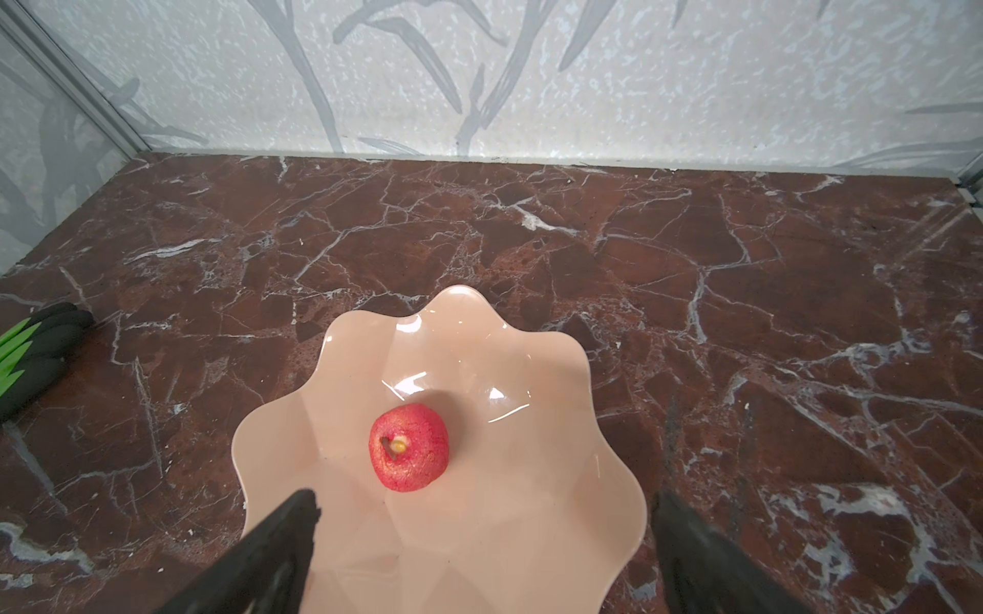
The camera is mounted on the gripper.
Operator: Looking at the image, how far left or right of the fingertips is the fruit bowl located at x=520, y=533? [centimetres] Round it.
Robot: Right: 3 cm.
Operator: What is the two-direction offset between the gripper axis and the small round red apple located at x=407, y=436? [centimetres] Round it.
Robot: Left: 5 cm, down: 9 cm.
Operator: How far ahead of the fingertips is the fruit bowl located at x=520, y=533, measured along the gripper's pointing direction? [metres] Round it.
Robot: Around 0.08 m.
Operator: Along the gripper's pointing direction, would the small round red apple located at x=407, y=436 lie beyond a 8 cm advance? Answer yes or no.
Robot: Yes.
